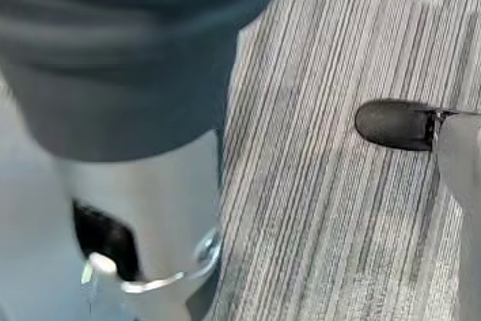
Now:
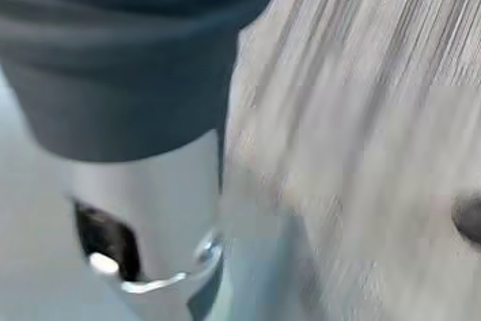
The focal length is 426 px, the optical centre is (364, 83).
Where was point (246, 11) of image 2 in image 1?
on the gripper
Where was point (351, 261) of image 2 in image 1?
[259, 166]
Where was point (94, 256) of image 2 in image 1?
on the gripper
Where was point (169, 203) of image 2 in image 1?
on the gripper
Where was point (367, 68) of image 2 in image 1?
out of view
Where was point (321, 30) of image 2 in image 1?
out of view
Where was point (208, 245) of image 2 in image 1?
on the gripper
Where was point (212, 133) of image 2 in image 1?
on the gripper
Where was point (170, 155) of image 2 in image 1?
on the gripper
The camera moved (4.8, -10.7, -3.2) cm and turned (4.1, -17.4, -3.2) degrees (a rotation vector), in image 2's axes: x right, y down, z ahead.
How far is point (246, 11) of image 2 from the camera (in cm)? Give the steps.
In image 1: it moves with the camera, so can't triangulate
Estimated depth ≈ 6.7 cm
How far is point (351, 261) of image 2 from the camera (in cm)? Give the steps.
In image 1: (259, 166)
Lens distortion: small
Corrected for the turn = (259, 166) rotated by (-4.1, 17.4, 3.2) degrees = (385, 193)
Disparity in y = 193 - 261 = -68 px
Pixels from centre = 193 - 83 = 110 px
Depth = (focal length * move down - pixels from centre * move ahead) / disparity = (426 * (-10.7) - 110 * (-3.2)) / (-68) = (-4558.2 - (-352)) / (-68) = -4206.2 / (-68) = 61.9 cm
